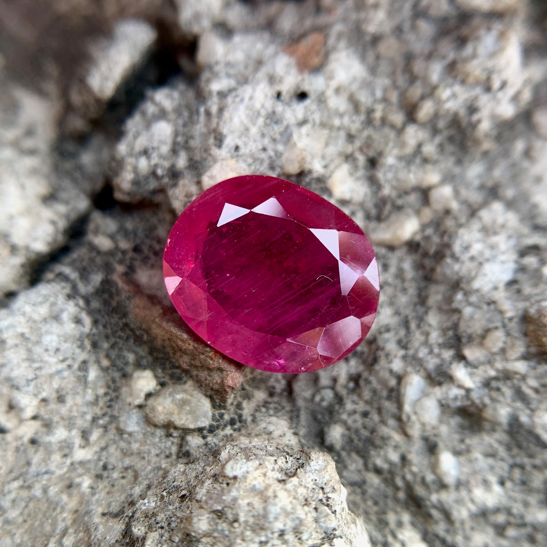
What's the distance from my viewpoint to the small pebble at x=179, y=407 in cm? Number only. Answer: 3.6
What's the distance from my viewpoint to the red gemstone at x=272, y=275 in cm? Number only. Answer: 3.5
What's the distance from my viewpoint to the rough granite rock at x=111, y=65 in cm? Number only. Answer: 4.0
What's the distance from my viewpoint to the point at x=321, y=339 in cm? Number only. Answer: 3.5
